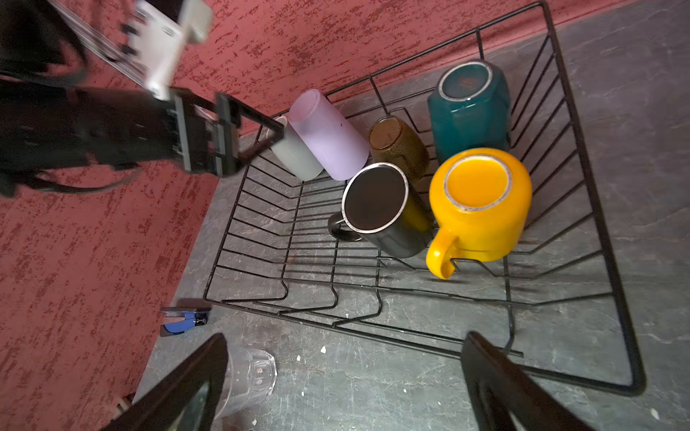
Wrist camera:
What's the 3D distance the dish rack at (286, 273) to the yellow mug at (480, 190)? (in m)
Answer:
Around 0.362 m.
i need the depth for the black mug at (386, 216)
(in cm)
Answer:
Around 24.5 cm.
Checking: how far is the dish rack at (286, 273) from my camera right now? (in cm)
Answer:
Around 46.1 cm.
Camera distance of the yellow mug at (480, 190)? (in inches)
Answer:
Around 8.0 in.
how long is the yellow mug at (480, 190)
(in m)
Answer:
Around 0.100 m.
